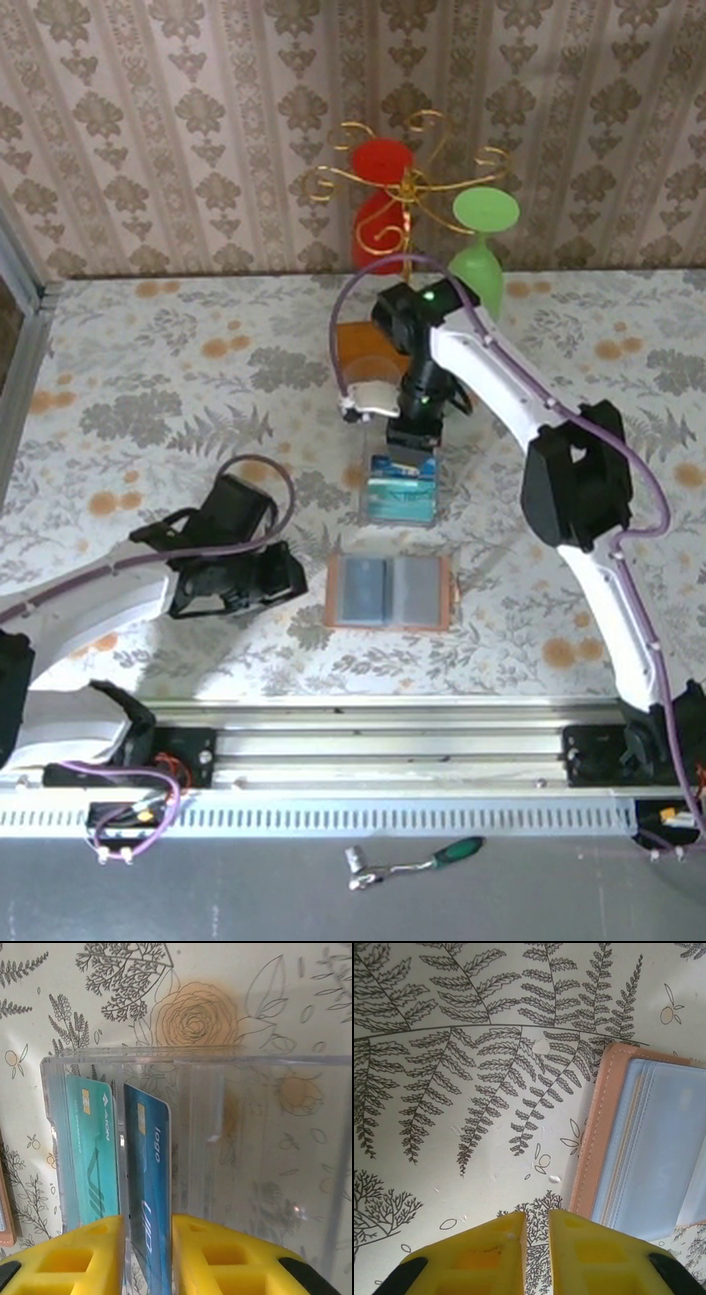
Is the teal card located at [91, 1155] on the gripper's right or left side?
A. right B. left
B
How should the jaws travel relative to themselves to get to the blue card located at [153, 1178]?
0.2 centimeters to the right, 1.6 centimeters up, 0.5 centimeters forward.
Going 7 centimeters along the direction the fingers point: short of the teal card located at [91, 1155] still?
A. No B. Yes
A
